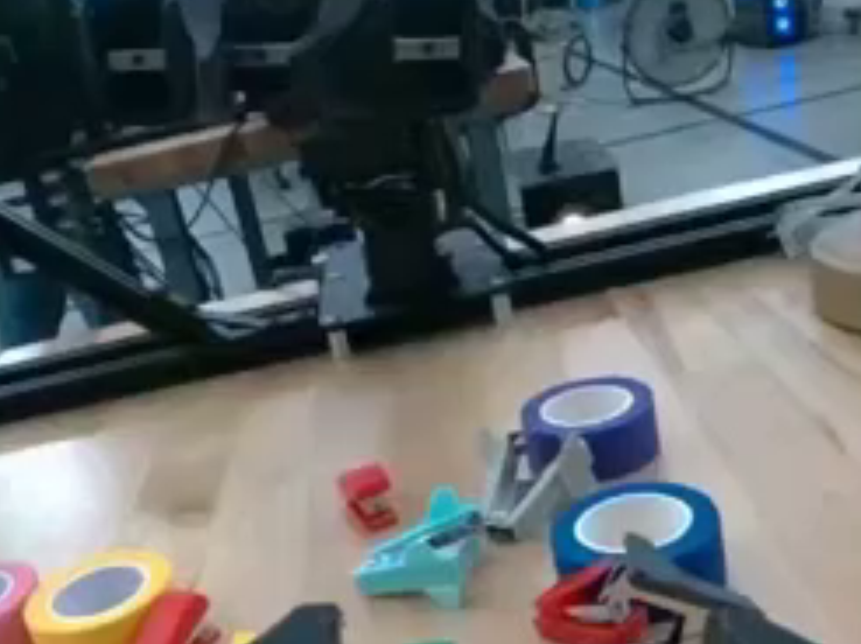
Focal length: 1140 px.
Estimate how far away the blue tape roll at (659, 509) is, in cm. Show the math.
Actual span ≈ 5.8 cm
Opposite edges: (555, 527), (719, 534)
Span in the image = √((719 − 555)² + (534 − 527)²) = 164 px
Depth = focal length × actual span / span in the image = 1140 × 5.8 / 164 = 40.3 cm
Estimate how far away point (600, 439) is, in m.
0.49
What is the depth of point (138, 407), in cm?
72.9
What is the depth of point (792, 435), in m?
0.50
